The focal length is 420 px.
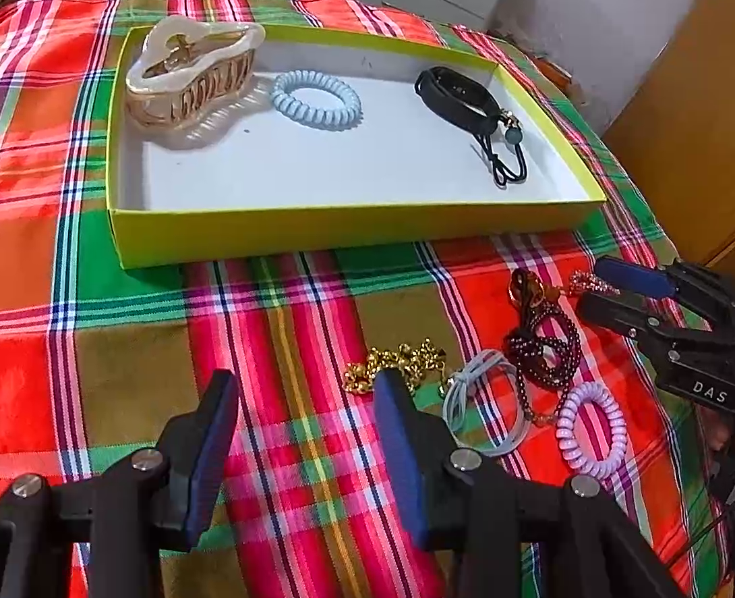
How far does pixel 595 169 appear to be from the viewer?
322mm

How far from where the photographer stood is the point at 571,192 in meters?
0.26

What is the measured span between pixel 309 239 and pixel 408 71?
0.19m

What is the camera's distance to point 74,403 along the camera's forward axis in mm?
111

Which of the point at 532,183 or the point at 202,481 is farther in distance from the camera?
the point at 532,183

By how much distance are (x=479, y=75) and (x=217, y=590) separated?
0.36 meters

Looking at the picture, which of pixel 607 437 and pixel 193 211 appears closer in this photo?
pixel 193 211

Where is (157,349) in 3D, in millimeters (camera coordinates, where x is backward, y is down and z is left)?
(-131, 19, 73)

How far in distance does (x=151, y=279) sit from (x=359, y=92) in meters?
0.18

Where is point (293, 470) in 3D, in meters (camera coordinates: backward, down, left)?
(-0.132, 0.059, 0.024)

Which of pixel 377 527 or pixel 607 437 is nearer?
pixel 377 527

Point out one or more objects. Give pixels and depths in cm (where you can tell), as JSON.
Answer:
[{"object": "lilac coil", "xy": [591, 430], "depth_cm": 18.7}, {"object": "blue coil tie", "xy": [315, 99]}, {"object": "black band", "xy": [452, 92]}, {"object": "yellow-green tray", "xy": [344, 227], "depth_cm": 16.3}, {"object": "gold chain", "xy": [395, 362]}, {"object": "bead", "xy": [514, 135], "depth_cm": 26.9}]

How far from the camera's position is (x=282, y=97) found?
207mm

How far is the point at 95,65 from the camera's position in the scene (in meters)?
0.19

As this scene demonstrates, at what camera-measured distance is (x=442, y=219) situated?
183 millimetres

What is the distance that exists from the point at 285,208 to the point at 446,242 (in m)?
0.10

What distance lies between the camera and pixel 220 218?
0.433 ft

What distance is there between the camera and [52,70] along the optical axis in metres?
0.17
